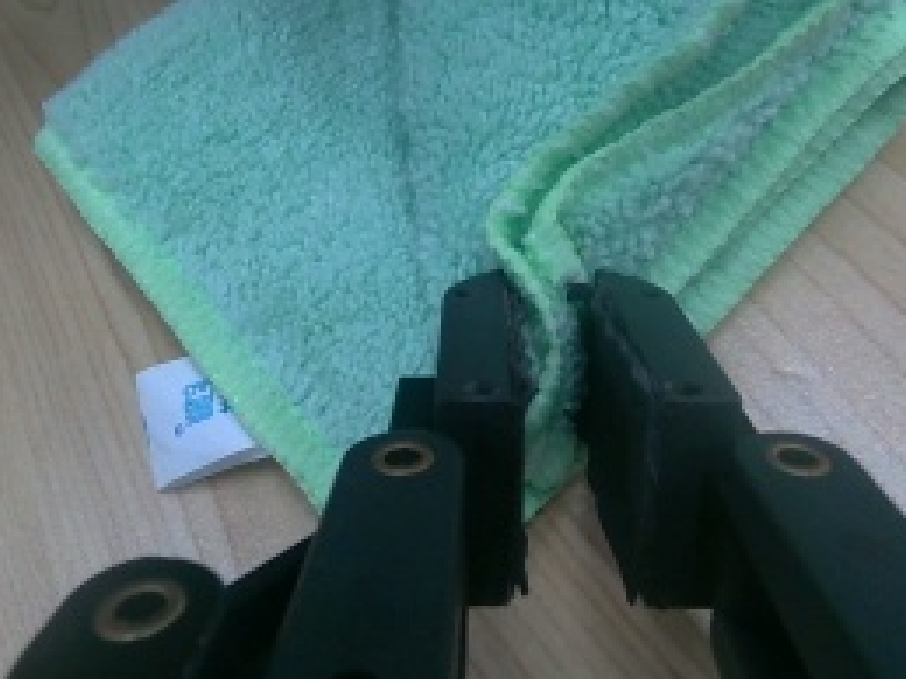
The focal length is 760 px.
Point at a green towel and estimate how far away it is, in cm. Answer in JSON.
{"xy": [543, 75], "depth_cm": 10.9}
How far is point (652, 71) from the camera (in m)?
0.098
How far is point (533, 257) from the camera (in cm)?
9.5
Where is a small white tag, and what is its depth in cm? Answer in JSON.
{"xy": [201, 442], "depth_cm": 12.2}
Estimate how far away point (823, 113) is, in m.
0.094
